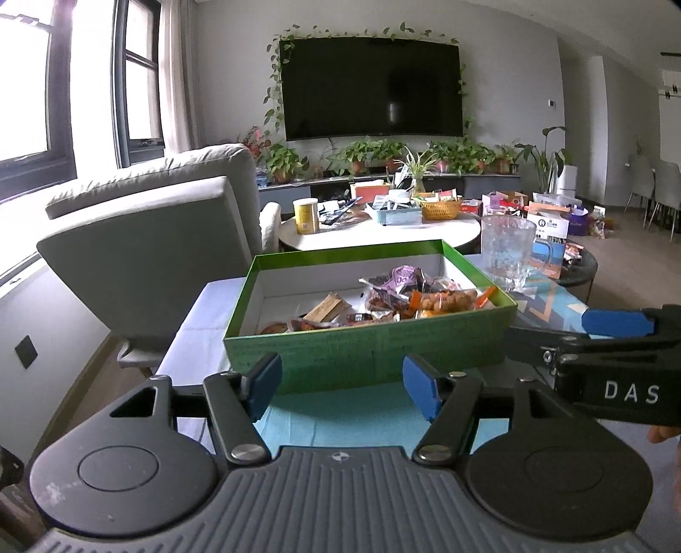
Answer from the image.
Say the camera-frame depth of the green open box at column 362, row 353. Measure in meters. It's roughly 0.278 metres from the lens.
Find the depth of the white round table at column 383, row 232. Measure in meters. About 1.061 metres.
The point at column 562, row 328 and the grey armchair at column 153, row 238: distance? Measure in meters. Approximately 0.760 metres.
